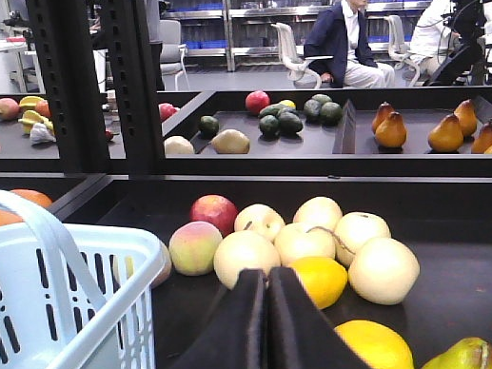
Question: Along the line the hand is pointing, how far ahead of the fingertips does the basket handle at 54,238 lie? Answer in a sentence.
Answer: Counting only the direction the gripper points, the basket handle at 54,238 is ahead of the jaw tips by 6.4 inches.

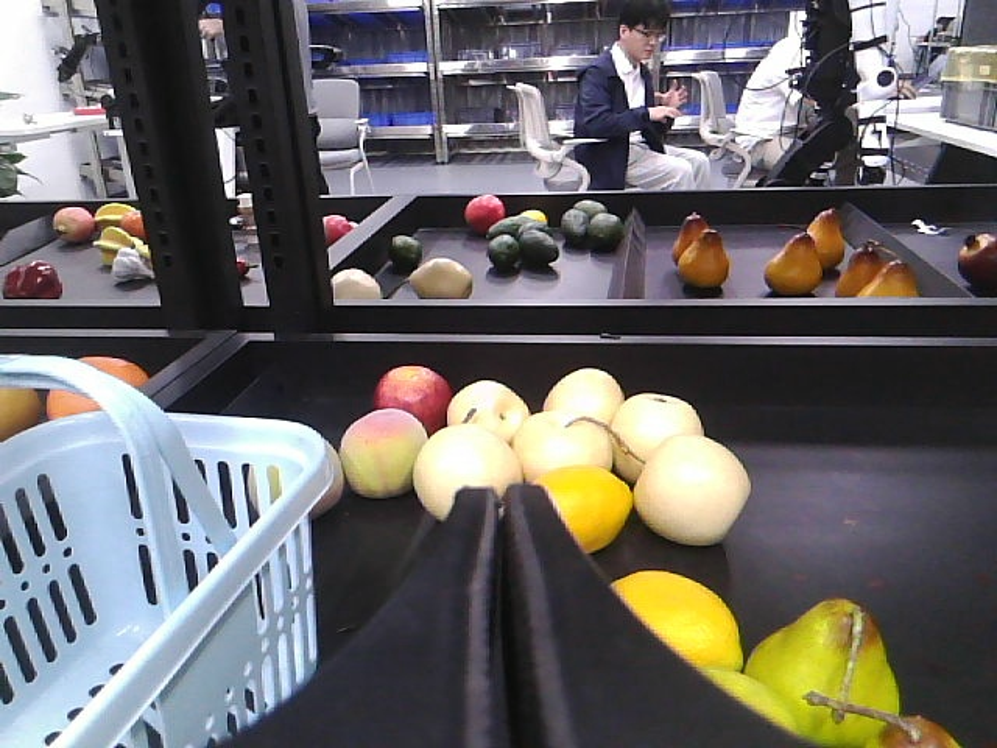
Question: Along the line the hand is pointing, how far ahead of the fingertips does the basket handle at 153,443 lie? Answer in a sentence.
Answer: Counting only the direction the gripper points, the basket handle at 153,443 is ahead of the jaw tips by 6.4 inches.

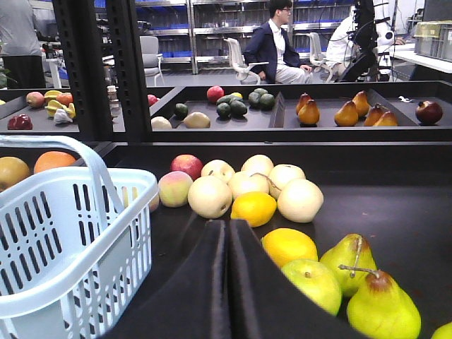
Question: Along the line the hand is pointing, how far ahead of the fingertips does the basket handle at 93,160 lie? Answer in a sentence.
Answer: Counting only the direction the gripper points, the basket handle at 93,160 is ahead of the jaw tips by 9.5 inches.

